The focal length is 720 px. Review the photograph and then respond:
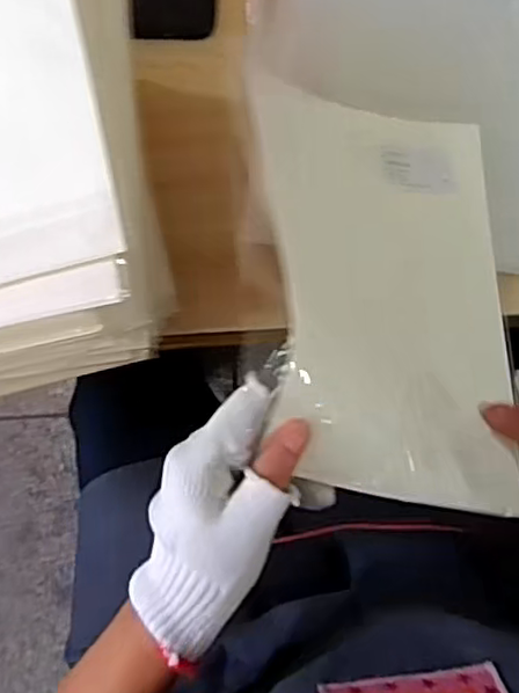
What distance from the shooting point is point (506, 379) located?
499 mm

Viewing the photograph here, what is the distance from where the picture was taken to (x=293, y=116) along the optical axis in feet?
1.79

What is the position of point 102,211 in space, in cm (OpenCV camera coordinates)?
(-7.7, -6.9, 35.2)

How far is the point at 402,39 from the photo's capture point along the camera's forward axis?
0.58 meters

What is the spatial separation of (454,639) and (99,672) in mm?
177

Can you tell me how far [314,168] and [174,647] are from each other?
0.34 metres

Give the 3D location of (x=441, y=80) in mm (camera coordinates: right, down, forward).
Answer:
(149, -219, 565)

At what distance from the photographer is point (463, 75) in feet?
1.85

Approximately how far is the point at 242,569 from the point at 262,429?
0.220 feet

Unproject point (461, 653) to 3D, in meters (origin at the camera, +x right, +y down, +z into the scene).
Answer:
(0.095, 0.141, 0.357)

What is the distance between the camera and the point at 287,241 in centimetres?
53.5

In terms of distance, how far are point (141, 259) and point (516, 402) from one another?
0.27 meters

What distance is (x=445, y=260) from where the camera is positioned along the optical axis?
522 millimetres

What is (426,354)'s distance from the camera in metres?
0.51

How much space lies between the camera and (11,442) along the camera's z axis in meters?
1.32

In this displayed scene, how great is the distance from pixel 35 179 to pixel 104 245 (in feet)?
0.18

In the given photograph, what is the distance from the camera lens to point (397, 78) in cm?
57.0
